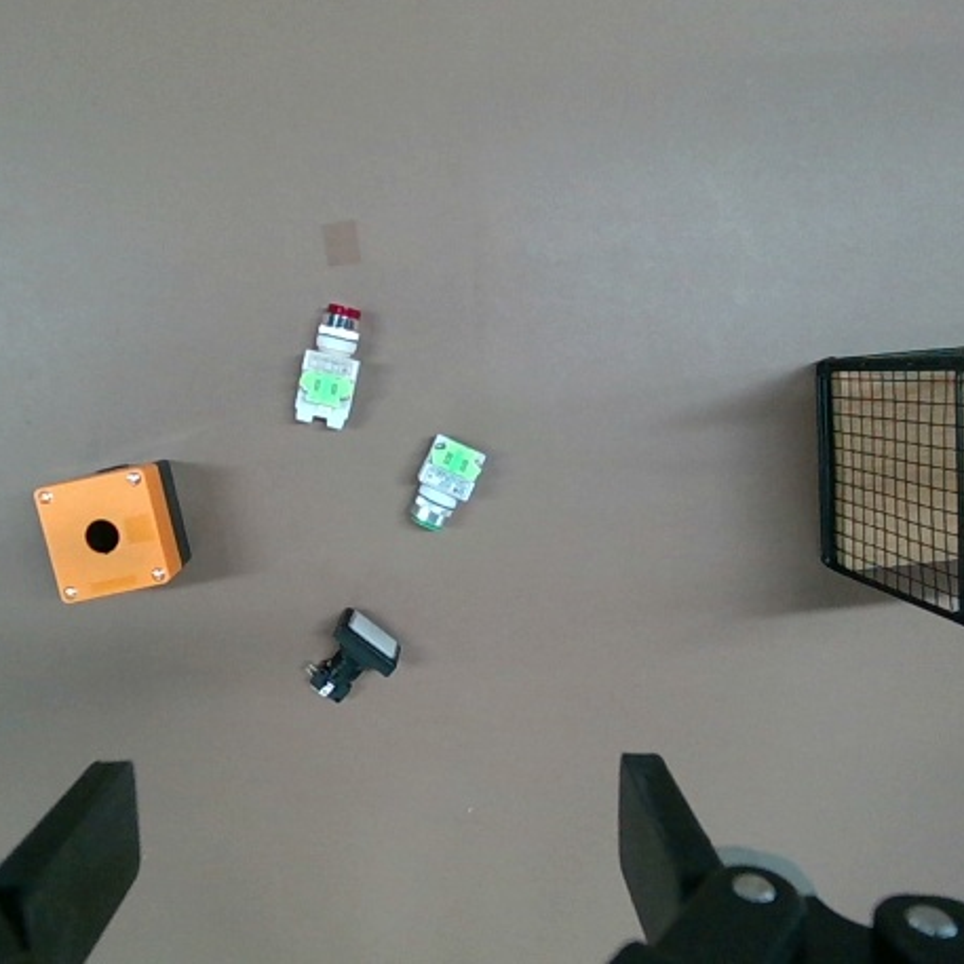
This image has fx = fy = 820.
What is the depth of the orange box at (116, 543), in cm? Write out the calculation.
True size ≈ 7.6 cm
Edge pixels: (99, 474), (128, 588)
Size in pixels = √((128 − 99)² + (588 − 474)²) = 118 px
Distance from the camera = focal length × true size / size in pixels = 820 × 7.6 / 118 = 52.8 cm
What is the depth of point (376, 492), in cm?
59.4
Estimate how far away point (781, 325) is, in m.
0.598
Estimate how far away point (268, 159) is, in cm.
56.2
